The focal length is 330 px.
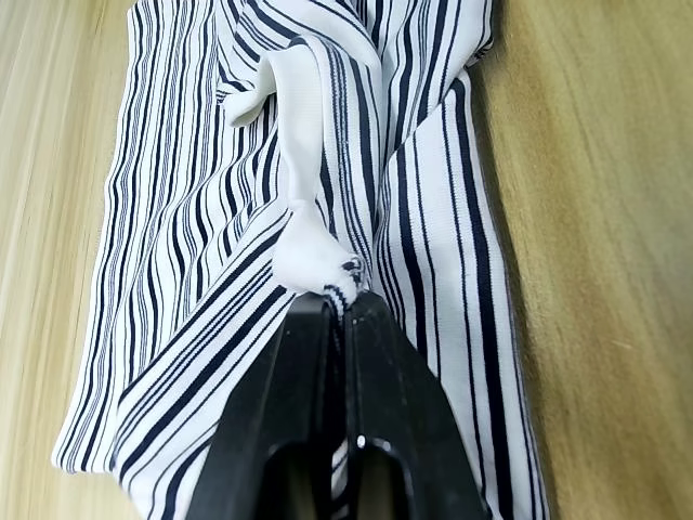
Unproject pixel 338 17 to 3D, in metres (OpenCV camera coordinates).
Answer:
(-0.005, -0.116, 0.146)

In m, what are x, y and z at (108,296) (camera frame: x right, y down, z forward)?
(-0.155, 0.012, 0.213)

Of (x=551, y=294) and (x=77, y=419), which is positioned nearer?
(x=551, y=294)

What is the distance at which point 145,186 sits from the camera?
0.717ft

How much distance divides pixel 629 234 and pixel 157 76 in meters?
0.30

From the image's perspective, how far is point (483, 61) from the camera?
0.12 m

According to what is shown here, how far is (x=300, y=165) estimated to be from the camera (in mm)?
117

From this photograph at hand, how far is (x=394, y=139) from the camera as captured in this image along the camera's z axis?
124 mm

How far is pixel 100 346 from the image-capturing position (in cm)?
20.5

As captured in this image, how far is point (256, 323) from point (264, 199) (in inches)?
2.20

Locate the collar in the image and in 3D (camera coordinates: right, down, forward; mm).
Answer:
[325, 261], at (-7, -5, 94)

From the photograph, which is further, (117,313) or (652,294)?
(117,313)

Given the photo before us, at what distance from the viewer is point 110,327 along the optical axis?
0.20 metres

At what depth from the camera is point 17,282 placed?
0.29 metres

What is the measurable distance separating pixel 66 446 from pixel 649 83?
0.32 metres

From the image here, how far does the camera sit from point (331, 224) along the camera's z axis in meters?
0.11

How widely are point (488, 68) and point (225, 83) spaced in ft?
0.48
